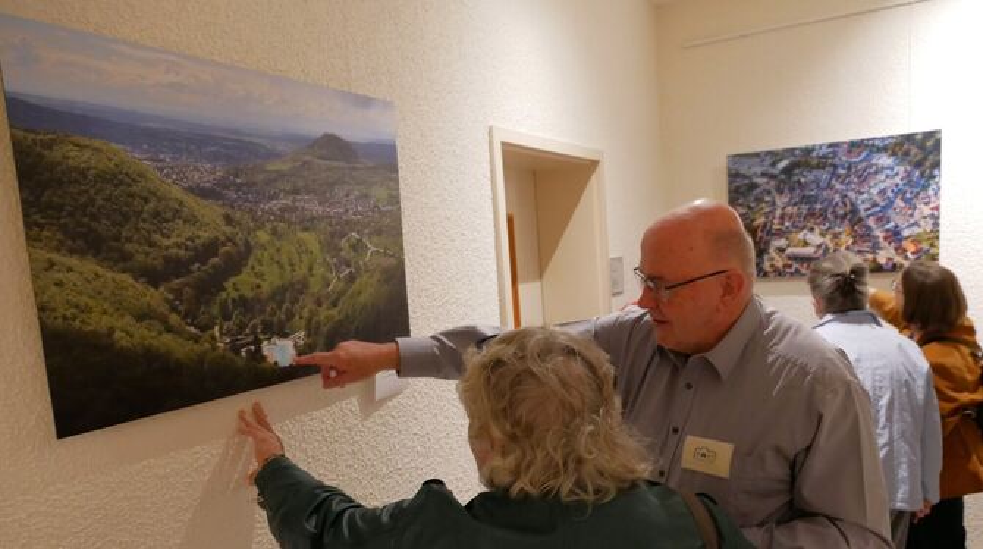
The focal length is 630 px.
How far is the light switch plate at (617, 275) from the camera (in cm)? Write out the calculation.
Edges: (616, 256), (618, 295)
Physical span: about 21.3 cm
Apparent span = sqrt((618 - 616)^2 + (295 - 256)^2) = 39 px
Distance from the camera = focal length * physical span / apparent span = 630 * 21.3 / 39 = 344.1 cm
